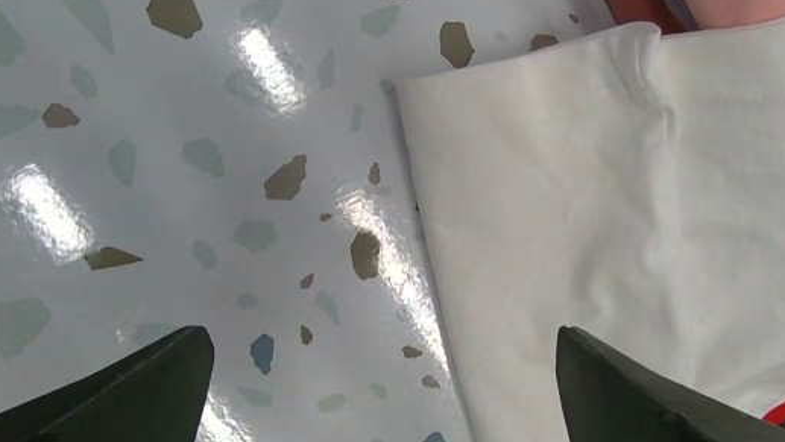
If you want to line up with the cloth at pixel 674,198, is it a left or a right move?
Right

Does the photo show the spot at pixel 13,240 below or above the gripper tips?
Above

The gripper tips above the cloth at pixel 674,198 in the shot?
No

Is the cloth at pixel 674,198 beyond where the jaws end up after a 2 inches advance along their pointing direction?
Yes

